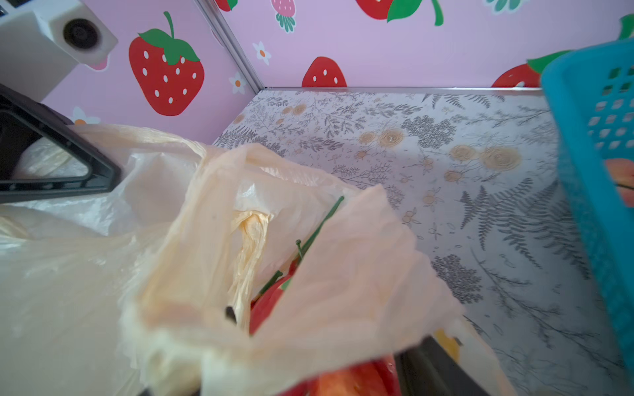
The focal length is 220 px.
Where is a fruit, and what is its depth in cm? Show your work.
Location: (168, 70)
Edge pixels: (139, 84), (192, 49)
Size in pixels = √((192 − 139)² + (84 − 49)²) = 64 px
Actual size ≈ 16.3 cm
Distance = focal length × actual size / size in pixels = 220 × 16.3 / 64 = 56.0 cm
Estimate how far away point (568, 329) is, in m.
0.179
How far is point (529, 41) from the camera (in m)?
0.301
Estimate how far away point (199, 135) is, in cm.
67.2
